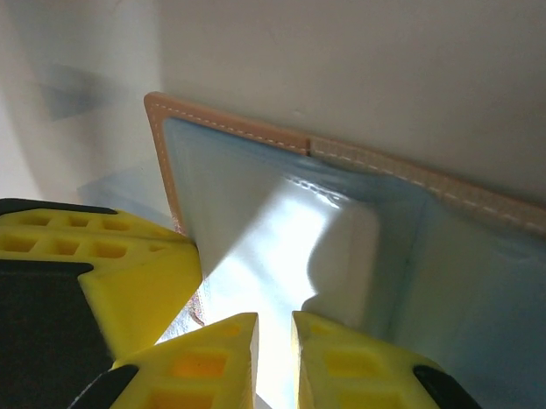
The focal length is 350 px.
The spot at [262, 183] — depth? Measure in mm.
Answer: ~87 millimetres
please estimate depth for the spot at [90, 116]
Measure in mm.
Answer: ~148 millimetres
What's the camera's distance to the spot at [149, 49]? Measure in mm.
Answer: ~101 millimetres
